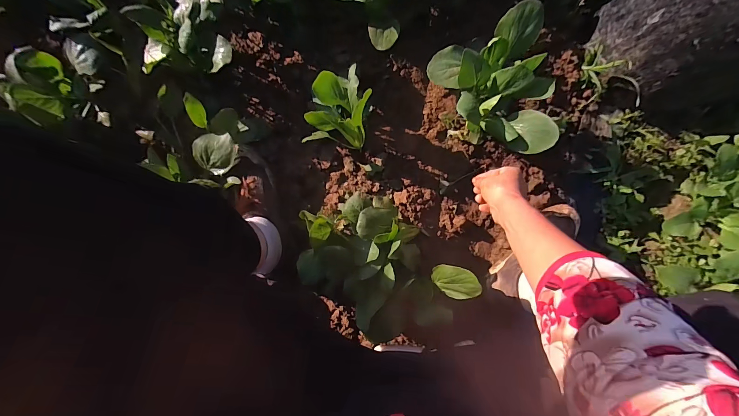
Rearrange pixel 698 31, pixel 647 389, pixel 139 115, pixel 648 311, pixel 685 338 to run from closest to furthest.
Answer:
1. pixel 647 389
2. pixel 685 338
3. pixel 648 311
4. pixel 698 31
5. pixel 139 115

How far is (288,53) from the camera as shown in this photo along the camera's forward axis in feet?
1.903

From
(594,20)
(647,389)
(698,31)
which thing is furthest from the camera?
(594,20)

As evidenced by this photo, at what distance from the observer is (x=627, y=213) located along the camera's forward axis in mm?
616

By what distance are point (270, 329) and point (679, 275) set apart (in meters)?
0.773

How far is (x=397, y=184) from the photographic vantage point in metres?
0.578

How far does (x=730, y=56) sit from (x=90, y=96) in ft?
3.130

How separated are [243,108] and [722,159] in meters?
0.853

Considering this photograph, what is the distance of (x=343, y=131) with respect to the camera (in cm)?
54.1

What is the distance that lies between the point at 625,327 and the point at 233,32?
2.263ft

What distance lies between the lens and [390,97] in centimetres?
58.5

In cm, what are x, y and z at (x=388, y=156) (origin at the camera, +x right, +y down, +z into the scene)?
(3.6, -9.5, 57.8)

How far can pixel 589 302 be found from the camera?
257 millimetres

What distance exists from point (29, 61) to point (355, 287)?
0.550 meters

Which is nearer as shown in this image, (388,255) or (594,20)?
(388,255)

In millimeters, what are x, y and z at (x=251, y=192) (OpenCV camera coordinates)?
(-189, -24, 499)

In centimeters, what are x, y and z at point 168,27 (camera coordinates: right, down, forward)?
(-33.5, -30.1, 52.0)

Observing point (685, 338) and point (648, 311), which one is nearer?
point (685, 338)

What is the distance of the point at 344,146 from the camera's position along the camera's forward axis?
0.570 metres

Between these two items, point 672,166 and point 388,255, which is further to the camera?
point 672,166

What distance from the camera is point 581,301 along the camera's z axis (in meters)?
0.263

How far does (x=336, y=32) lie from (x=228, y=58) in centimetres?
20.6

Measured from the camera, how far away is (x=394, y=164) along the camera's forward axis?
1.902ft
